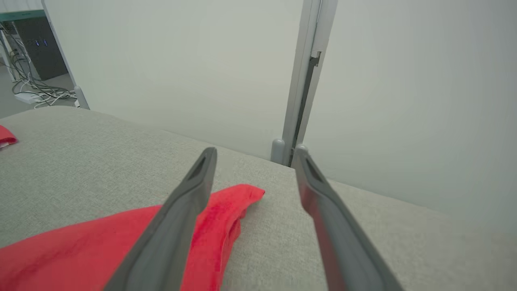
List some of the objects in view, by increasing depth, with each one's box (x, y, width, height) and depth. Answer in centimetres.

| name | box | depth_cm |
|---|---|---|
| white partition panel | [303, 0, 214, 233] | 42.2 |
| white partition panel | [44, 0, 259, 159] | 56.7 |

